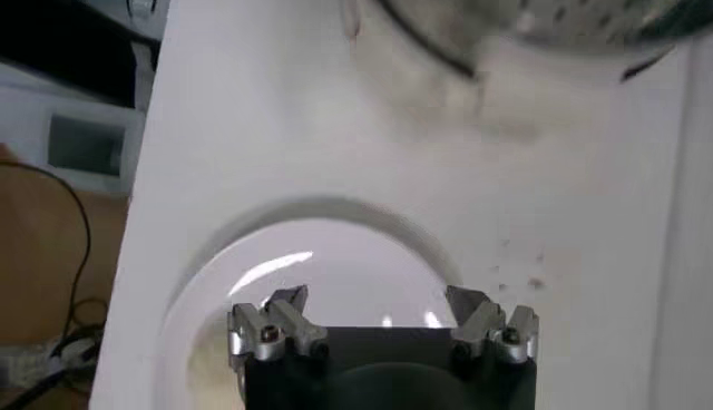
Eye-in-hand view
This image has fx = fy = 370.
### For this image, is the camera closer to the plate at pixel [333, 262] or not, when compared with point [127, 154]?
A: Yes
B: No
A

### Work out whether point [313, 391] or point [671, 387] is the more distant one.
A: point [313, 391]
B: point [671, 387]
B

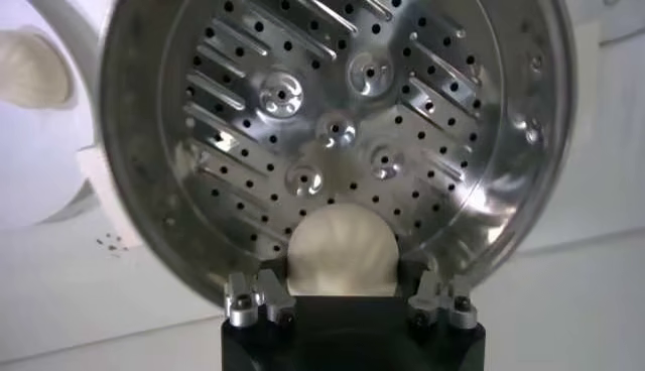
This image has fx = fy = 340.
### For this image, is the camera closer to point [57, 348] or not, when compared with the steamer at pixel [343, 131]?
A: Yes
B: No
B

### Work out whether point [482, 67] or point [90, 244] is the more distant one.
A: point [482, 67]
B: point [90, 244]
B

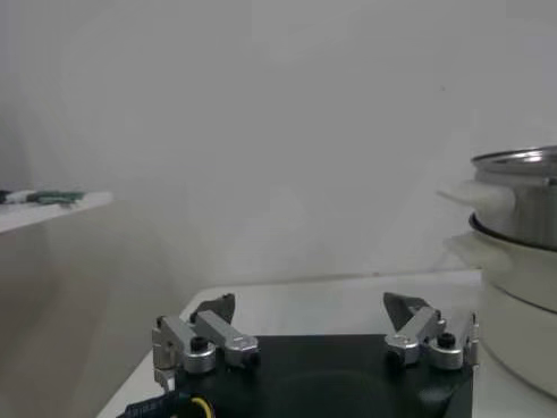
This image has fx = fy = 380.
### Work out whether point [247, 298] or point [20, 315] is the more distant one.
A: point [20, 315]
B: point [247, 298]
A

